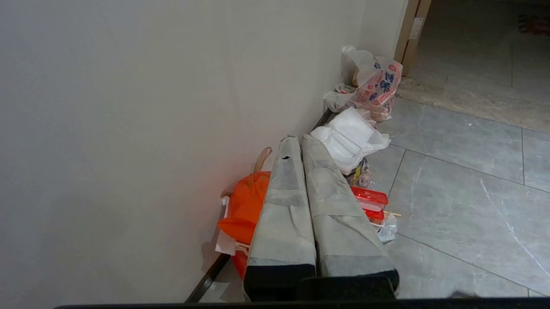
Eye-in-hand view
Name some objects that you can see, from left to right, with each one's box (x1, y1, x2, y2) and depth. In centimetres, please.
1. orange plastic bag: [217, 147, 272, 245]; 61.4 cm
2. white printed plastic bag: [324, 45, 402, 122]; 116.9 cm
3. red plastic container: [351, 186, 389, 224]; 88.3 cm

